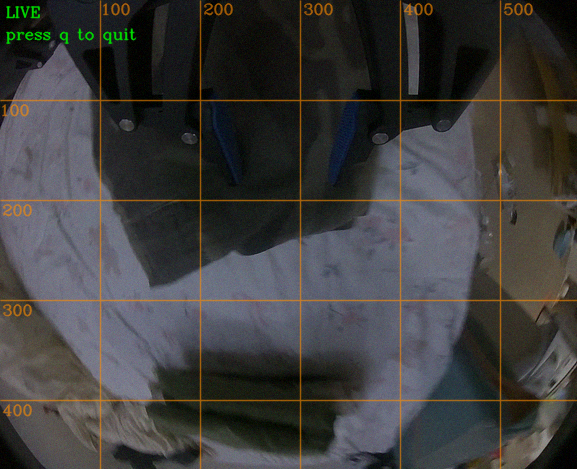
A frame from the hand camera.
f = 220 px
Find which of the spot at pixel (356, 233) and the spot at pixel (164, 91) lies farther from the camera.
the spot at pixel (356, 233)
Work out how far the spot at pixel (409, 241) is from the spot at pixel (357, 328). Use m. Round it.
Looks like 0.12m.
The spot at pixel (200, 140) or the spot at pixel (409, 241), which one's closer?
Closer: the spot at pixel (200, 140)
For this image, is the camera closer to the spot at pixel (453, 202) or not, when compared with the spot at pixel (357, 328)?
Yes.
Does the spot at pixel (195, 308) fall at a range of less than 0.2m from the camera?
No.
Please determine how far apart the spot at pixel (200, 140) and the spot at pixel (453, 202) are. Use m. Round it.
Straight line: 0.21m.
